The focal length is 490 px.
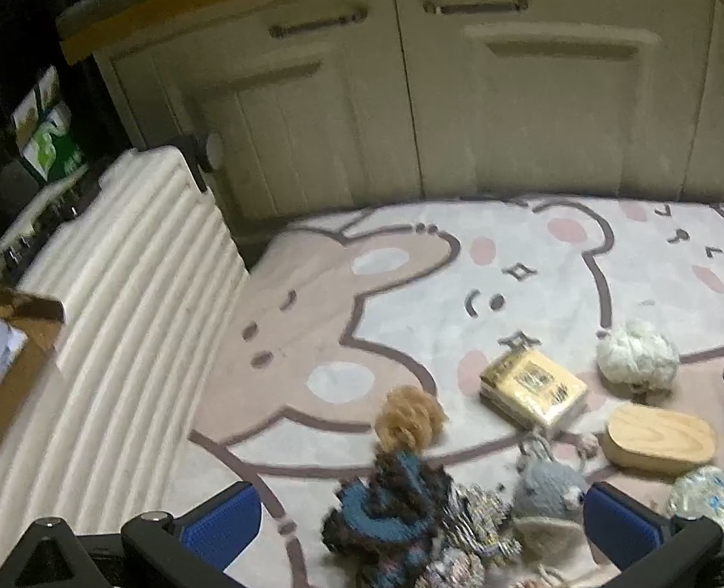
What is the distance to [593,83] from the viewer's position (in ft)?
1.450

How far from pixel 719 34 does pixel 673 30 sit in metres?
0.058

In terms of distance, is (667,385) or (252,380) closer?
(667,385)

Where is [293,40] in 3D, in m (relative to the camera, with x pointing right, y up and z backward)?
(-0.078, 0.263, -0.457)

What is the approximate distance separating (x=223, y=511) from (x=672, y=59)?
55.8 centimetres

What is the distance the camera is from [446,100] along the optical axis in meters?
0.476

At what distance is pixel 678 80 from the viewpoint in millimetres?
416

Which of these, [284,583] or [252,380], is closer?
[284,583]

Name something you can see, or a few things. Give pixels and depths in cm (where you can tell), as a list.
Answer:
- wooden oval box (660,439)
- cartoon-bear rug (398,288): 46.8 cm
- pale yarn ball (637,353): 31.6 cm
- yellow packet (532,386)
- grey knitted mouse (545,494)
- ribbed white panel (116,314)

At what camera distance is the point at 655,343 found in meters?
0.312

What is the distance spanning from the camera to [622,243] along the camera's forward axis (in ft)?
1.462

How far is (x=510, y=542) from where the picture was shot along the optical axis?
24.9cm

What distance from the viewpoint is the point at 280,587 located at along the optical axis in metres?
0.296

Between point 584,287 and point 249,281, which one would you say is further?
point 249,281

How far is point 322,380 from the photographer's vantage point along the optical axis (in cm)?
42.5

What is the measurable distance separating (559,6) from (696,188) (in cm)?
27.9

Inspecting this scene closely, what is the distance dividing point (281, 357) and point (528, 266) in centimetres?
24.7

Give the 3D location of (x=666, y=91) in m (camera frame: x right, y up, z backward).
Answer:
(0.319, 0.236, -0.429)
